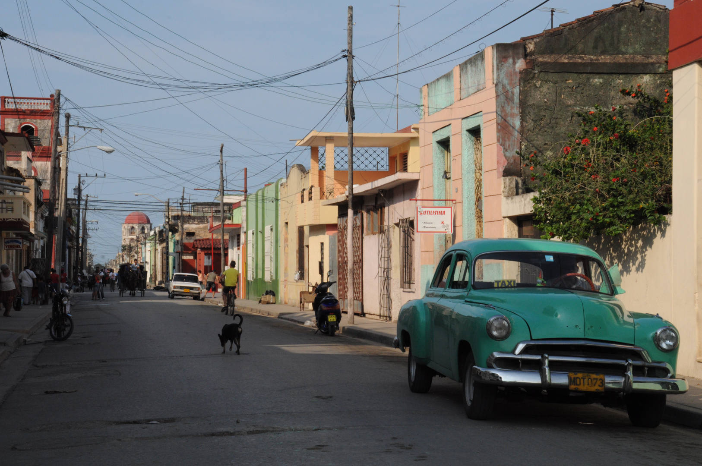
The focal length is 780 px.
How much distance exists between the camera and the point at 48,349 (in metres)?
15.8

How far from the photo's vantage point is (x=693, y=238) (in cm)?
1081

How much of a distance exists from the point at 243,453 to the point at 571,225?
27.8 ft

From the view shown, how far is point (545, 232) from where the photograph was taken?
14.0m

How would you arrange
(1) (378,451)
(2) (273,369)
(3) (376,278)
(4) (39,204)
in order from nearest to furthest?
(1) (378,451)
(2) (273,369)
(3) (376,278)
(4) (39,204)

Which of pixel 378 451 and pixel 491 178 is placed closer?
pixel 378 451

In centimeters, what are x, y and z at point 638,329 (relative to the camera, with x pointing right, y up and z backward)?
(265, -89, -716)

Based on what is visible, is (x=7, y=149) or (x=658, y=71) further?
(x=7, y=149)

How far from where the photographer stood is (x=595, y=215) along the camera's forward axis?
12219 millimetres

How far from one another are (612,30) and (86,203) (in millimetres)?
60668

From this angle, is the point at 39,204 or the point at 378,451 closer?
the point at 378,451

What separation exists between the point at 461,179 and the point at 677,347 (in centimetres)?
1327

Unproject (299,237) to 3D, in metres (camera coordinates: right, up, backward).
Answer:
(-2.51, -0.20, -37.72)

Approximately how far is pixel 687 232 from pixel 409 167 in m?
19.8

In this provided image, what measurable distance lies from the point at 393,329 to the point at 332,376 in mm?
9393

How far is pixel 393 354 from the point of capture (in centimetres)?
1502

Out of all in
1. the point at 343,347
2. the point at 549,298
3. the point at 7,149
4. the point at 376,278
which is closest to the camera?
the point at 549,298

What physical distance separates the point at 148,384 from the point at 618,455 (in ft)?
20.5

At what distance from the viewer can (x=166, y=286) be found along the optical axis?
243 feet

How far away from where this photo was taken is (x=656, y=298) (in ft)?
39.0

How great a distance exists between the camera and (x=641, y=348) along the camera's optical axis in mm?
7027

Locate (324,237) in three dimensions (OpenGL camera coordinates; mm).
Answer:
(-1172, -178, -33719)

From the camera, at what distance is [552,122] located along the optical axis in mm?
18062
